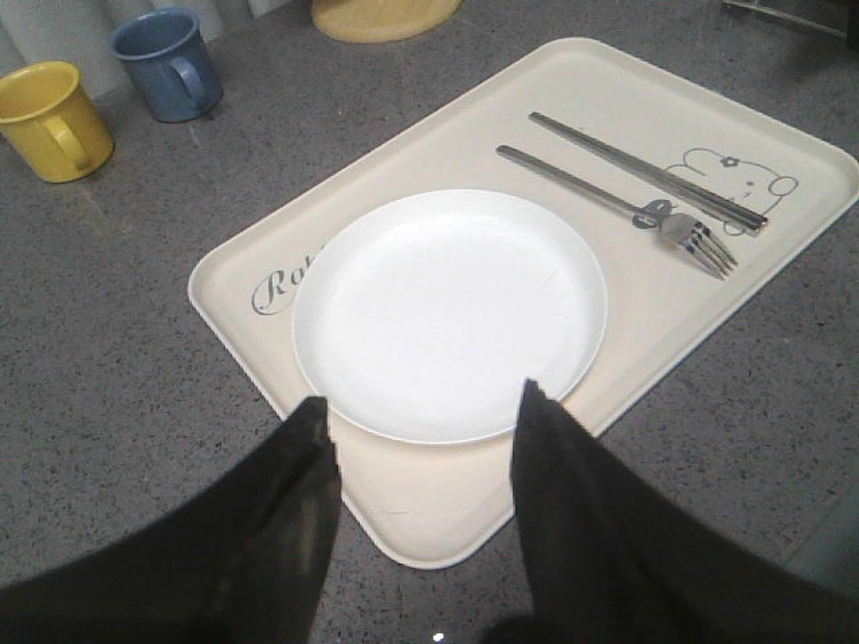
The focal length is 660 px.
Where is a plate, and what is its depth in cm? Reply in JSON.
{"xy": [454, 295], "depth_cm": 40.5}
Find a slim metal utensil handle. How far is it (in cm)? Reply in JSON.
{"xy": [714, 204], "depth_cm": 42.3}
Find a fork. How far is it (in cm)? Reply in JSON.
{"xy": [681, 228], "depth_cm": 40.9}
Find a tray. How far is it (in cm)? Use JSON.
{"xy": [427, 502], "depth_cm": 33.0}
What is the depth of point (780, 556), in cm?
29.3
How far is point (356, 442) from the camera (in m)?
0.355
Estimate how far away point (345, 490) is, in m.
0.336
